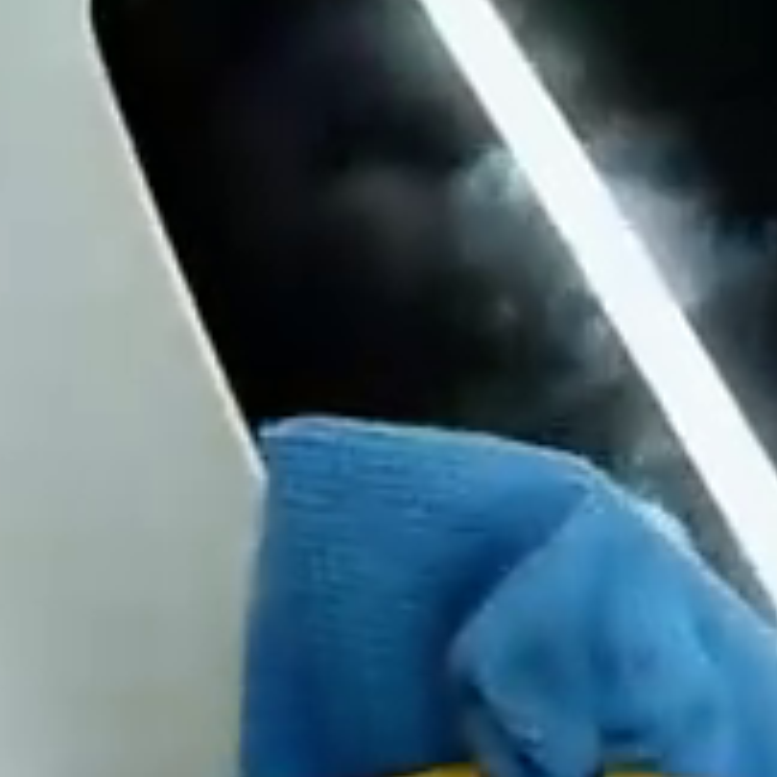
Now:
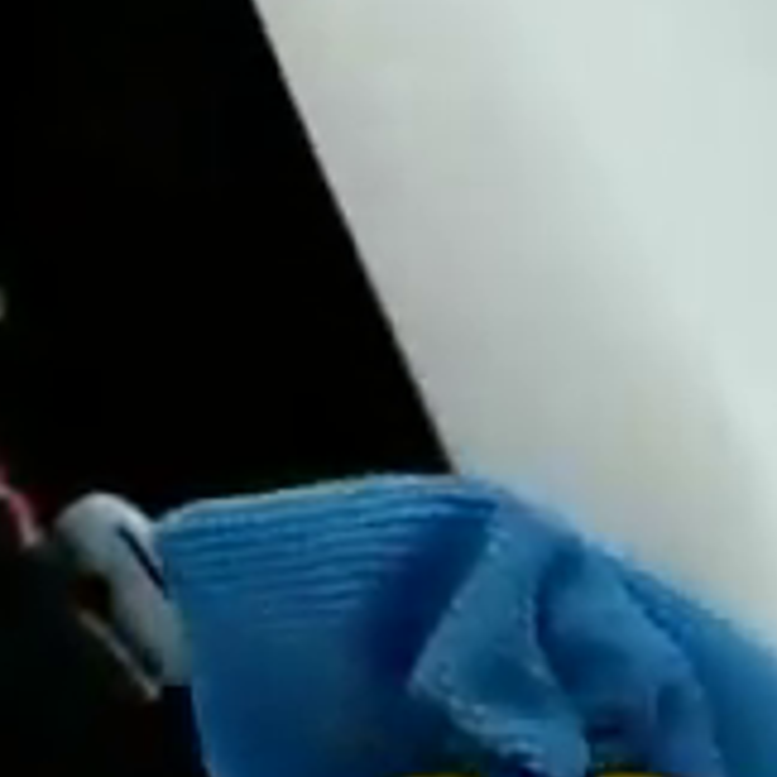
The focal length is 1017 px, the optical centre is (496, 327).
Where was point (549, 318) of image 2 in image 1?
out of view
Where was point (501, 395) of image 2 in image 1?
out of view
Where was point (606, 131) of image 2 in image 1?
out of view
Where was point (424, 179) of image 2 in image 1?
out of view
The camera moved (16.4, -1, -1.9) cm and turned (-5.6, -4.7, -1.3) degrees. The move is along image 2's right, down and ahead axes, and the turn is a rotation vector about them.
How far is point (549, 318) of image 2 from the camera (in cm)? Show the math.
In image 1: out of view, so can't triangulate
Estimated depth ~ 14.2 cm
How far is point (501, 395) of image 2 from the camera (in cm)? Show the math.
In image 1: out of view, so can't triangulate
Estimated depth ~ 14.1 cm
